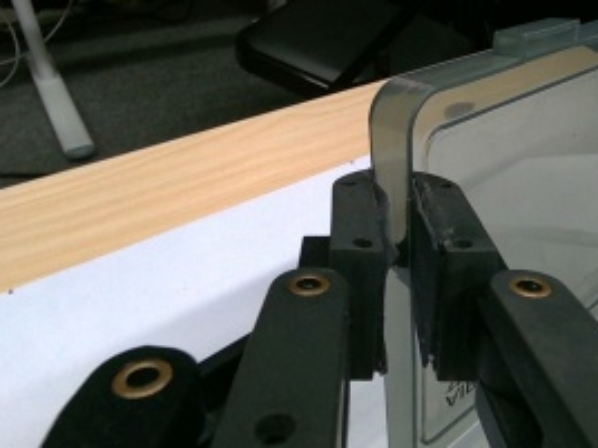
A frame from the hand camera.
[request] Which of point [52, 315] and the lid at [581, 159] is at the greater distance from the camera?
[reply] Point [52, 315]
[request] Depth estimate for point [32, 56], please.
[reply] 55.1 inches
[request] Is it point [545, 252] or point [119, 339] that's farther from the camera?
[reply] Point [119, 339]
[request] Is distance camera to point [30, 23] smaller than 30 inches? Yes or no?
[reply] No
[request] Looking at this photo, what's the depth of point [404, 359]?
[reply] 4.2 inches
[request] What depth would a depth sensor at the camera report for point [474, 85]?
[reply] 4.0 inches
